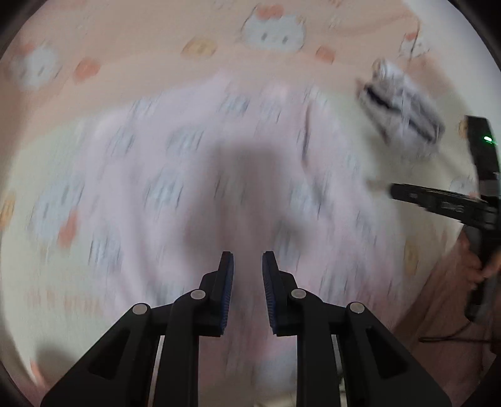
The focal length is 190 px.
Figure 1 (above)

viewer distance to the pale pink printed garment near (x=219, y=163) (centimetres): 22.7
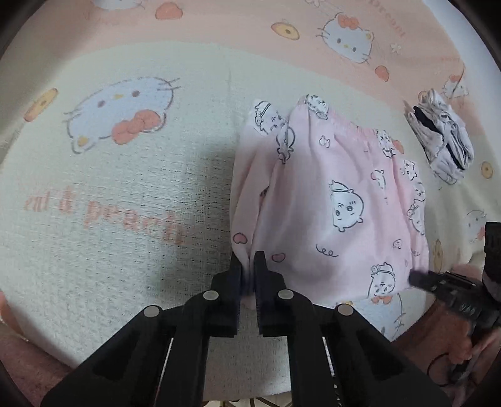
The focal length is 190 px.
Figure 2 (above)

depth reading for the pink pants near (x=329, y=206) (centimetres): 12.1
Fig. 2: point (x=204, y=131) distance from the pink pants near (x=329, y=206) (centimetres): 12.7
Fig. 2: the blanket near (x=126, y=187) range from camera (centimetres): 13.1
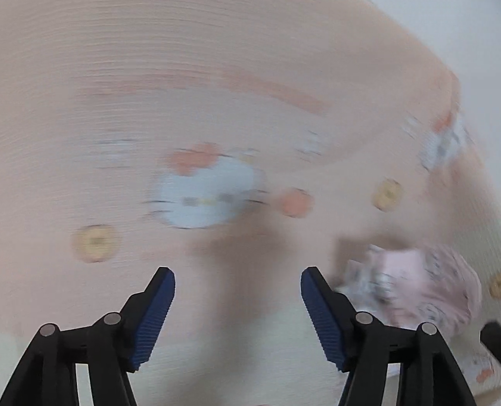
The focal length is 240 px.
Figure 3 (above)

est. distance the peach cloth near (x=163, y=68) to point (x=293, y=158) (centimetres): 24.8
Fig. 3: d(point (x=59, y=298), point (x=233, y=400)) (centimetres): 28.7
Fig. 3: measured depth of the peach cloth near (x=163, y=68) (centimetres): 23.7
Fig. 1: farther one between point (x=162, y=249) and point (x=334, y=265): point (x=334, y=265)
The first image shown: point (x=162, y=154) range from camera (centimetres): 21.7
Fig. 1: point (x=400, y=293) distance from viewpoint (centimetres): 20.7
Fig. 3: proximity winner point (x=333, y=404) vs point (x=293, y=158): point (x=333, y=404)
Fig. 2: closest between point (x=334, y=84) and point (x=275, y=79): point (x=275, y=79)
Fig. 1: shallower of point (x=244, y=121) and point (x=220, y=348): point (x=220, y=348)
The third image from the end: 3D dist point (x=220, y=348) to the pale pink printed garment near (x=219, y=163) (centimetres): 20.6
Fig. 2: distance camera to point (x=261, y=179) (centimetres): 12.7
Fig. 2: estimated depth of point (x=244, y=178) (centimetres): 13.3
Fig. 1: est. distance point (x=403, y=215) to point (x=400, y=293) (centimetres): 13.5
